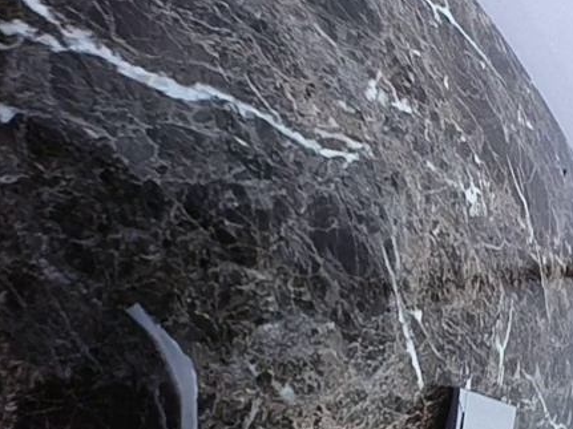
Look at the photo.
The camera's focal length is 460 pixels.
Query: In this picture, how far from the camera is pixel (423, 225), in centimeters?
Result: 25.9 centimeters
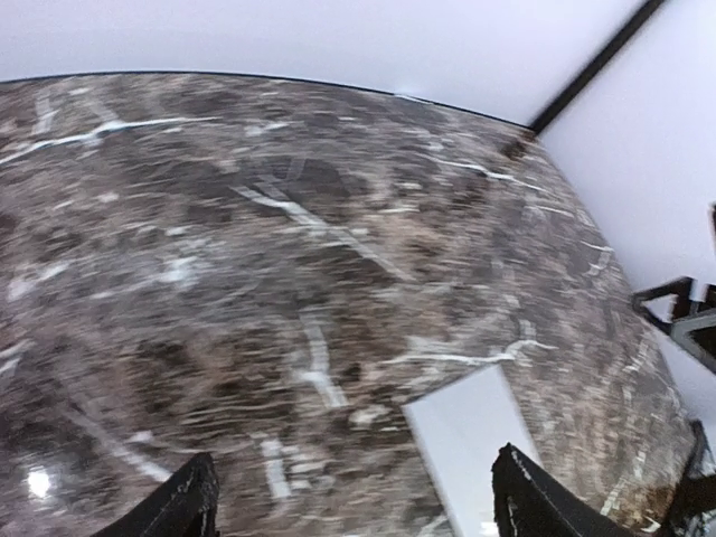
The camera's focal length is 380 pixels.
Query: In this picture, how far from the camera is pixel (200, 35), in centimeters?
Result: 34.4 centimeters
